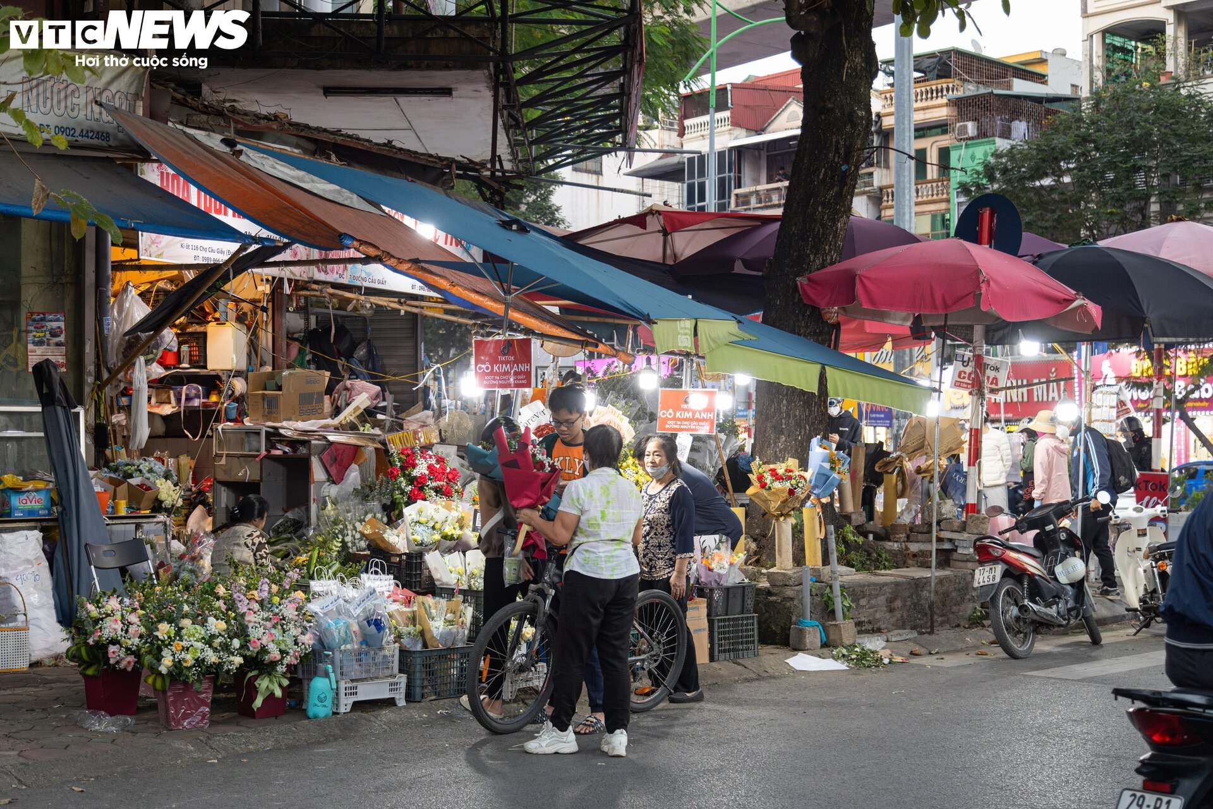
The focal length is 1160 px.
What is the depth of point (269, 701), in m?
6.969
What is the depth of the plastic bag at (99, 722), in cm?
662.9
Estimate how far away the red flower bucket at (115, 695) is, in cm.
676.6
